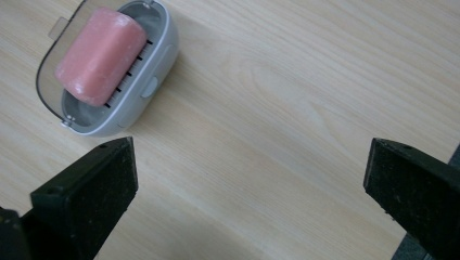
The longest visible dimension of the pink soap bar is 7.6 cm.
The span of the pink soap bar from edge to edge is 4.7 cm.
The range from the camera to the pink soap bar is 18.4 cm.
